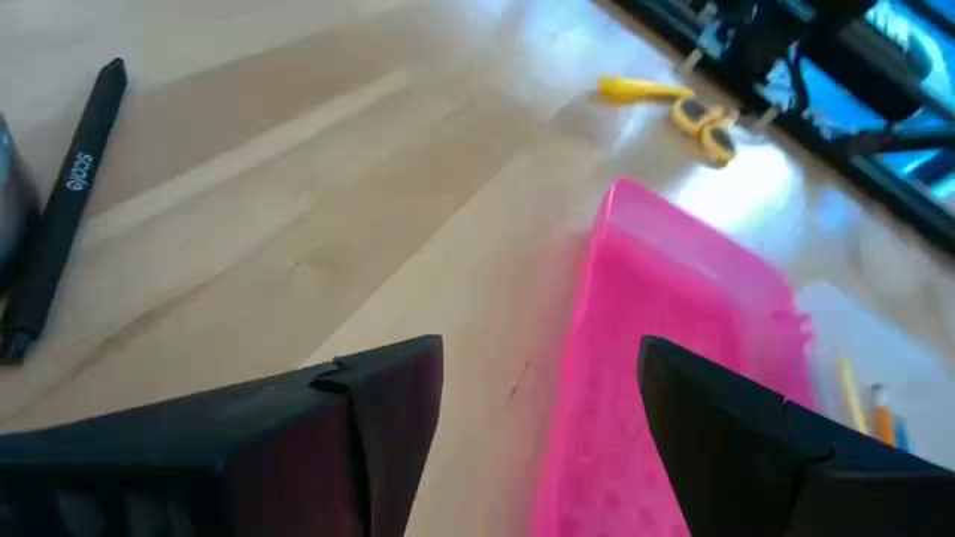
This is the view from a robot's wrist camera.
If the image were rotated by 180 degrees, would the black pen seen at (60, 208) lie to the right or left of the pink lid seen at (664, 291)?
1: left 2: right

2

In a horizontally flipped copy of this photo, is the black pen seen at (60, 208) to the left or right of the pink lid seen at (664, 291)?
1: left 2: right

2

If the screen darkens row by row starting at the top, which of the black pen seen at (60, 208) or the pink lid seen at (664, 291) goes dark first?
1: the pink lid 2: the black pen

2

